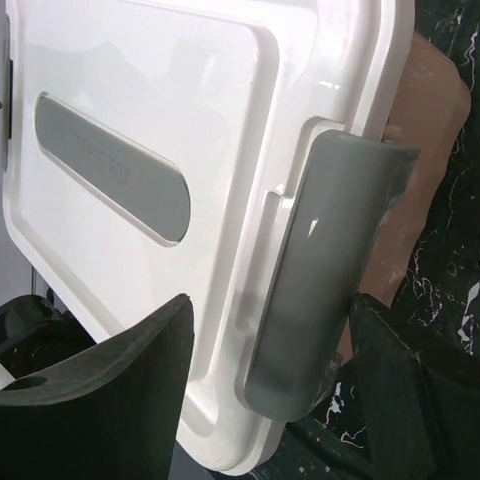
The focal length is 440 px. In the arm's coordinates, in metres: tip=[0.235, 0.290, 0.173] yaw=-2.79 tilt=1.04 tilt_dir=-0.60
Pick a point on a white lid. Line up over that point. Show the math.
White lid: at (207, 84)
Spot straight below the gripper: (254, 295)
Gap right in the image: about -0.022 m
Gap up in the image: about 0.074 m
Image right, in the arm's axes = (cos(yaw), sin(yaw)) = (cos(-2.79), sin(-2.79)) = (-0.939, -0.344)
Image up, in the arm's axes = (-sin(yaw), cos(yaw)) = (0.344, -0.939)
Move = gap right * image right + gap up * image up = -0.022 * (-0.939, -0.344) + 0.074 * (0.344, -0.939) = (0.046, -0.062) m
New position = tip + move = (0.235, 0.290) + (0.046, -0.062) = (0.281, 0.228) m
Distance to move = sqrt(0.046^2 + (-0.062)^2) = 0.077 m
Lined up already (within 0.02 m)? 0.077 >= 0.02, so no
